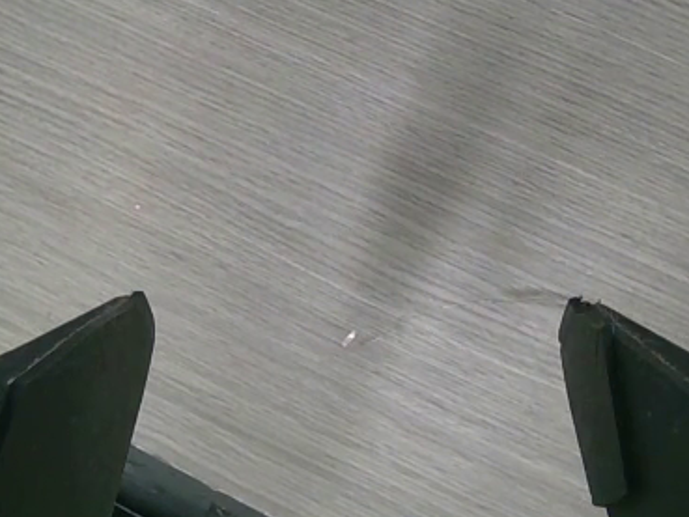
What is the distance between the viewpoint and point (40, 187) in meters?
0.34

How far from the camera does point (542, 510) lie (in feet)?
1.04

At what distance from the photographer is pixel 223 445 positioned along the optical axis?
0.34 m

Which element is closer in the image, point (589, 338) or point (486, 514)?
point (589, 338)

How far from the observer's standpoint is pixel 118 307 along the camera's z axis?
0.449ft

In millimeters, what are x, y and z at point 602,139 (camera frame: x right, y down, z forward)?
(102, -47, 283)

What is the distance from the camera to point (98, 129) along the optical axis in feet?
1.07

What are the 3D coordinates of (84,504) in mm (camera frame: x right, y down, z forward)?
(-42, 40, 120)

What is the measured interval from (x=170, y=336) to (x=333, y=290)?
0.262 ft

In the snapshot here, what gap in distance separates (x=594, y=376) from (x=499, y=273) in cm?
16.7

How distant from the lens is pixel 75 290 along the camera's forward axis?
34.2 cm

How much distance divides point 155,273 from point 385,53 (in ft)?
0.46

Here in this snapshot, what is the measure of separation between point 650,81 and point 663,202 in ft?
0.16

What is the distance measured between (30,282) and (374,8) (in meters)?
0.20

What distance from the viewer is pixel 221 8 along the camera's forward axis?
0.30 meters

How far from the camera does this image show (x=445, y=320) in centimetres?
30.9

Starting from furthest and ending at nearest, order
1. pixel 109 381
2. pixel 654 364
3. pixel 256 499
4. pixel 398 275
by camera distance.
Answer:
1. pixel 256 499
2. pixel 398 275
3. pixel 109 381
4. pixel 654 364

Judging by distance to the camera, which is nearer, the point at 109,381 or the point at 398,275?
the point at 109,381

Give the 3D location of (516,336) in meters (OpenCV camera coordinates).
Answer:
(0.072, 0.033, 0.304)

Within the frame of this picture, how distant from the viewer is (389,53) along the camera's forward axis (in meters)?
0.29

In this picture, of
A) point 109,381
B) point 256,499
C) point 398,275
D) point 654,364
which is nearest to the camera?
point 654,364

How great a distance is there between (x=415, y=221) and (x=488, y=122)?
5.0 centimetres

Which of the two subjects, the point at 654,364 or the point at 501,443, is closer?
the point at 654,364
